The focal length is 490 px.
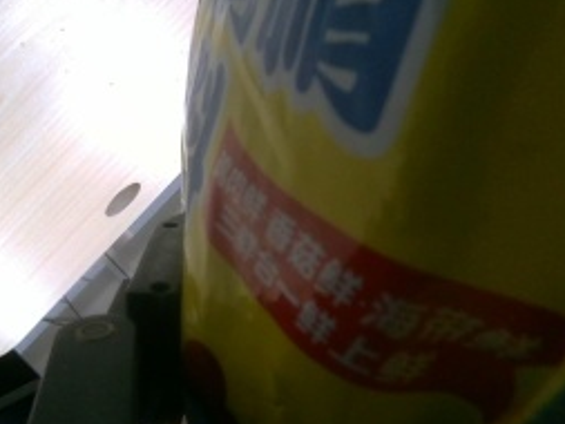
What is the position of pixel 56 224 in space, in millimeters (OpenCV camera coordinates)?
(-219, 12, 452)

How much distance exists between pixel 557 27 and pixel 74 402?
0.210 ft

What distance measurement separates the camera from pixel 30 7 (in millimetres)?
229

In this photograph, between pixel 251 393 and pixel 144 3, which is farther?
pixel 144 3

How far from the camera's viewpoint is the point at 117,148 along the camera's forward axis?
42.2cm

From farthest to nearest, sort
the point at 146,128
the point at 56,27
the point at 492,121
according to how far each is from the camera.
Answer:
the point at 146,128, the point at 56,27, the point at 492,121

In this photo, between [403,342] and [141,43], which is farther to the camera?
[141,43]

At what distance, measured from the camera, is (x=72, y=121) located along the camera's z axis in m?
0.33

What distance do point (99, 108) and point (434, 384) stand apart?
1.126 ft

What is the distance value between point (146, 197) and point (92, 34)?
325mm

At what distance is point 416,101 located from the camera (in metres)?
0.04

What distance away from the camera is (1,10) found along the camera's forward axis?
216mm

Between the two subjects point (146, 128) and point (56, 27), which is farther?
point (146, 128)

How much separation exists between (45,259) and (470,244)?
53.0 centimetres

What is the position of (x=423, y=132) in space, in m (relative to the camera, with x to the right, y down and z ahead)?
(0.012, -0.007, 0.045)

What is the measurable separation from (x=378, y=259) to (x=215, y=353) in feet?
0.11

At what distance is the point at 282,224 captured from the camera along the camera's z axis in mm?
58

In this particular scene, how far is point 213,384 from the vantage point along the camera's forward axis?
2.85 inches

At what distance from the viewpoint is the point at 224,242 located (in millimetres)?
67

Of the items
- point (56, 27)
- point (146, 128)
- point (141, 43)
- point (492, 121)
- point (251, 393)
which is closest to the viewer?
point (492, 121)

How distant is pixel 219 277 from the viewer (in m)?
0.07

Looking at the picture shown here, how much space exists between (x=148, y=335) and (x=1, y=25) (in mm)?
214

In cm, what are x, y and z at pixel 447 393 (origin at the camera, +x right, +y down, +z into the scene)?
(1.8, 2.0, 5.5)
